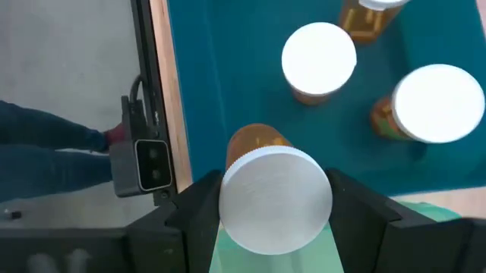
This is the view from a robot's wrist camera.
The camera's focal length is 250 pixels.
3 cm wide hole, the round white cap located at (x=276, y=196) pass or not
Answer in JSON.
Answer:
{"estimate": false}
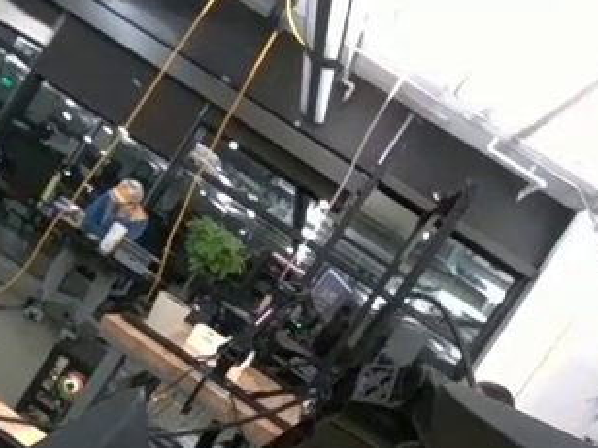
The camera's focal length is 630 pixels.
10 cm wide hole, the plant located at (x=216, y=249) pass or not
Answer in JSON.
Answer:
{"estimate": false}
